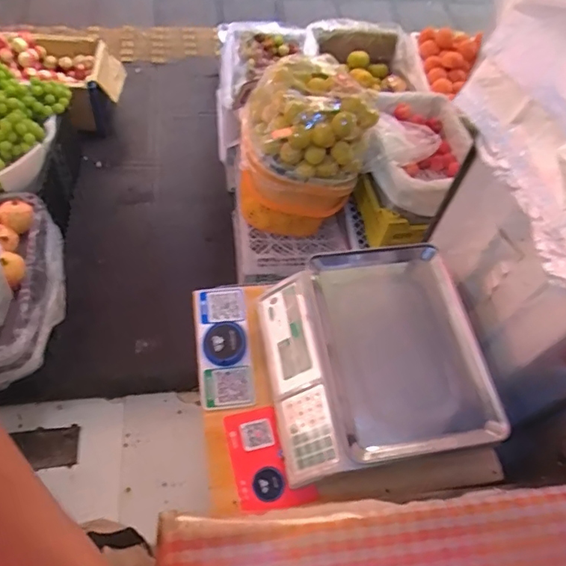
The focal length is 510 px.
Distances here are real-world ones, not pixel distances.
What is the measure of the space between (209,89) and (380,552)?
6.224 feet

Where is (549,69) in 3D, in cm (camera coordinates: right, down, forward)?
(26.3, -21.0, 50.1)

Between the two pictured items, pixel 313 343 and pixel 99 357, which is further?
pixel 99 357

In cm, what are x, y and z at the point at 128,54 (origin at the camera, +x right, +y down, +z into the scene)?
(-67.1, -99.0, 220.2)

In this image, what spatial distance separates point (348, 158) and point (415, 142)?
223 mm

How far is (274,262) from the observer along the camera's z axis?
1.38 meters

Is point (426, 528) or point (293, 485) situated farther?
point (293, 485)

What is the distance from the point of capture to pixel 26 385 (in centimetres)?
141.2

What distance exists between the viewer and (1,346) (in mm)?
1166

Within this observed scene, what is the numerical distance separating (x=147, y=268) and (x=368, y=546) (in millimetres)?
1320

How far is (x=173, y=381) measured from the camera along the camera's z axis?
153.1cm

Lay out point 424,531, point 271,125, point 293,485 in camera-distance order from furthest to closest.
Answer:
point 271,125 > point 293,485 > point 424,531

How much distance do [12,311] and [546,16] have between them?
1.20 m

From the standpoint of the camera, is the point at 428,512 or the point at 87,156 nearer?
the point at 428,512

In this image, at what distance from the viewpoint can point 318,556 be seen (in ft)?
1.90

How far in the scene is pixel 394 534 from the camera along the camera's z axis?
1.958ft

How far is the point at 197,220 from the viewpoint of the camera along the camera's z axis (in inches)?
71.96

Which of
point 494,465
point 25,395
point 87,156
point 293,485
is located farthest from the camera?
point 87,156

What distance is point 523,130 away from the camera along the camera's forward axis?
0.57 meters

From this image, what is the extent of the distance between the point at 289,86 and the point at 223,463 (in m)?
0.81

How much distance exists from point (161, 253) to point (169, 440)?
2.102ft

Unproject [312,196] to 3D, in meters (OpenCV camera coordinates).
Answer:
(0.074, -0.214, 1.253)

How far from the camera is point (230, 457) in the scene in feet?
2.61
